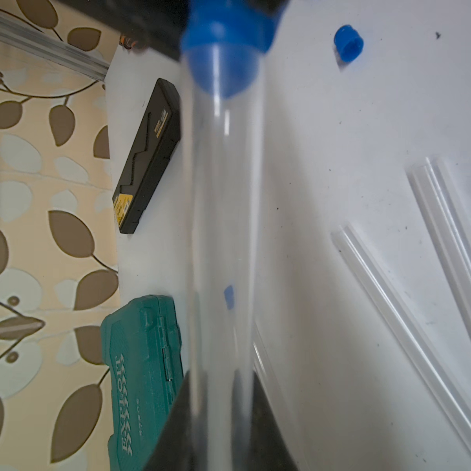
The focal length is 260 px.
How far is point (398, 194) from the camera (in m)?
0.17
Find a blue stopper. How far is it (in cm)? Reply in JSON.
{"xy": [349, 43], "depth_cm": 18.3}
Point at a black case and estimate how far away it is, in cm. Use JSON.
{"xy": [158, 134], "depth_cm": 37.5}
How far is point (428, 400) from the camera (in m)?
0.15
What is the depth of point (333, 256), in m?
0.20
